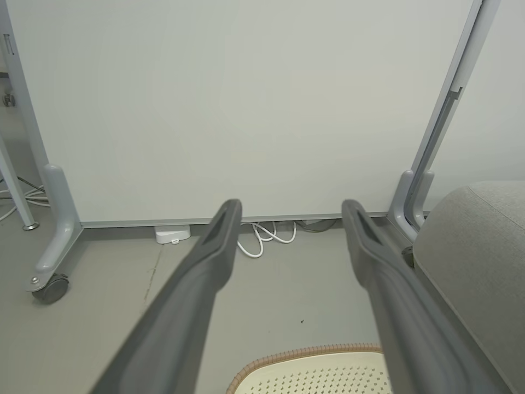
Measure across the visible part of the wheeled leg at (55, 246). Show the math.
Physical span ≈ 27.7 cm
Opposite edges: (46, 302), (66, 178)
Span in pixels = √((66 - 46)² + (302 - 178)²) = 126 px
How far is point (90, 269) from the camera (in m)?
0.644
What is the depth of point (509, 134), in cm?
86.7
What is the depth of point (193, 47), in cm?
53.8
